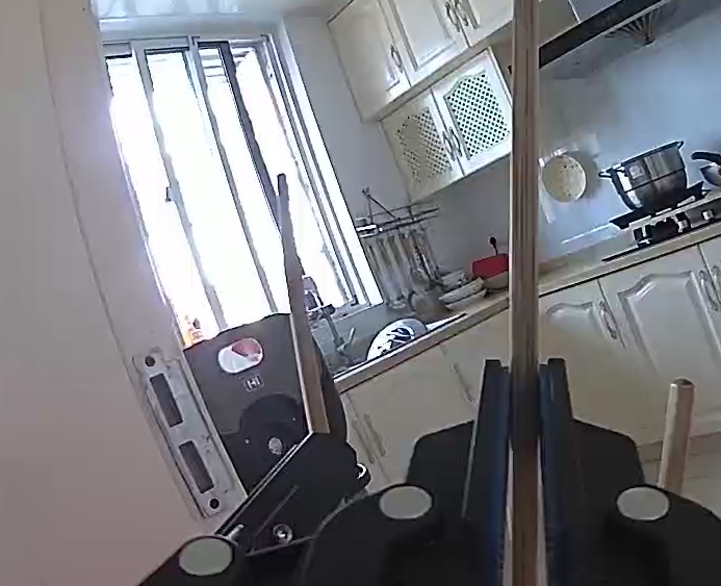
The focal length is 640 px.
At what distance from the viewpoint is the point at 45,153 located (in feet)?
1.601

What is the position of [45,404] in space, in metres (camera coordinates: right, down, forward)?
(-0.246, 0.089, 0.447)

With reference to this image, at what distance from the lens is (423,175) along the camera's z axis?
2931 millimetres

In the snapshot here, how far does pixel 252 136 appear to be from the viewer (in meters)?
2.734

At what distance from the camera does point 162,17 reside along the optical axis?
8.001 ft

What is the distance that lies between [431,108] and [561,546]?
2.844 m

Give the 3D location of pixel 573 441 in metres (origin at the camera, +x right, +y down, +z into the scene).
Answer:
(0.030, 0.023, 0.089)

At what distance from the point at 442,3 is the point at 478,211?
3.333 ft

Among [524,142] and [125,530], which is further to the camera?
[125,530]

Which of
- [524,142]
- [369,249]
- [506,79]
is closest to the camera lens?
[524,142]

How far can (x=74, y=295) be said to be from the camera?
18.98 inches

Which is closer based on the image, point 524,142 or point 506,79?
point 524,142

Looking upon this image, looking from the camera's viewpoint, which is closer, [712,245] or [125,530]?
[125,530]

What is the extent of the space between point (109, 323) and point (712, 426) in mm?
2080

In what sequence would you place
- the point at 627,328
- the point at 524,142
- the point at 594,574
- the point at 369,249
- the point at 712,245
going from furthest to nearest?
the point at 369,249
the point at 627,328
the point at 712,245
the point at 524,142
the point at 594,574

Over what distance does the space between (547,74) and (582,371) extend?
114.6cm

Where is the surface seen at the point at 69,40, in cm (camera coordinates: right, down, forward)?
(-28.3, -21.6, 51.9)

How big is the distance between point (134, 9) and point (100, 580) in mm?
2395

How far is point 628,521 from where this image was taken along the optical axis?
2.75 inches

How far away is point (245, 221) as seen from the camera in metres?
2.648

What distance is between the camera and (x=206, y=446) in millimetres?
523

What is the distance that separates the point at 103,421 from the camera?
473 mm
